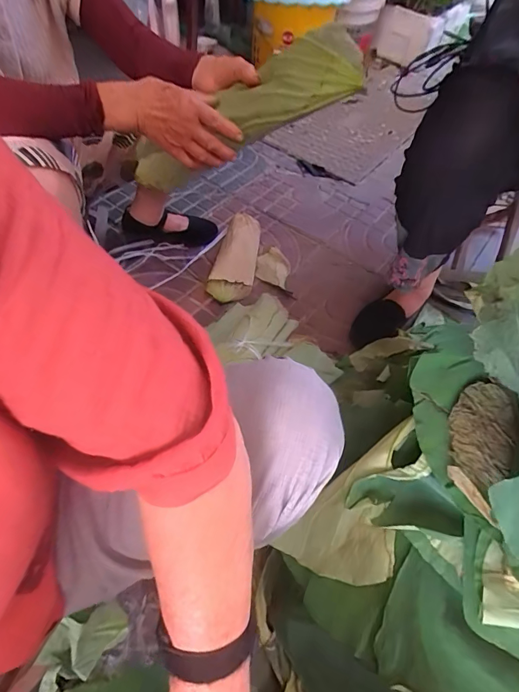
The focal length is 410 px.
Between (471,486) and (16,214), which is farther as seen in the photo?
(471,486)

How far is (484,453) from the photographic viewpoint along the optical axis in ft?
1.448

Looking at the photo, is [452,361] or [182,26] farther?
[182,26]

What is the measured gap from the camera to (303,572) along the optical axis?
1.730 ft

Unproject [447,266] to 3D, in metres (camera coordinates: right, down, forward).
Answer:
(0.457, -0.192, 0.988)

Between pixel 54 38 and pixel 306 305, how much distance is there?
663 millimetres

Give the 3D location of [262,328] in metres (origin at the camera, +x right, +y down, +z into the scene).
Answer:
(0.006, -0.033, 0.761)

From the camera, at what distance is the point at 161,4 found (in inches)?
56.61

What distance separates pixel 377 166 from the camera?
1276 millimetres

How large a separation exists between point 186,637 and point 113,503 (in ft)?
0.404

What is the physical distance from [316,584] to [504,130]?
0.643 m

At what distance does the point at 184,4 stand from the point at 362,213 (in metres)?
0.970

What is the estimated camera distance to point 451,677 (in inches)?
15.33

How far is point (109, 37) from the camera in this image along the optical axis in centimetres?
68.2

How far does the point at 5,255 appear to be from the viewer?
160 millimetres

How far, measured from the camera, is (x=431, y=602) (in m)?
0.421

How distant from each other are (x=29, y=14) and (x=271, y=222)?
63.0 centimetres

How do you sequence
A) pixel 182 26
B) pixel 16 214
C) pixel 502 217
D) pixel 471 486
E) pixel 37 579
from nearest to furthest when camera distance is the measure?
pixel 16 214
pixel 37 579
pixel 471 486
pixel 502 217
pixel 182 26

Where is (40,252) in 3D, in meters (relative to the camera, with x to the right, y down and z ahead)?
(-0.092, -0.039, 0.170)

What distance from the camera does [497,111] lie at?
0.547 meters

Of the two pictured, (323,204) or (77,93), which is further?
(323,204)

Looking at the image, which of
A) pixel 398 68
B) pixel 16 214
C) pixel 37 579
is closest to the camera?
pixel 16 214

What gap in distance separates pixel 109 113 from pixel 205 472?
50.7cm
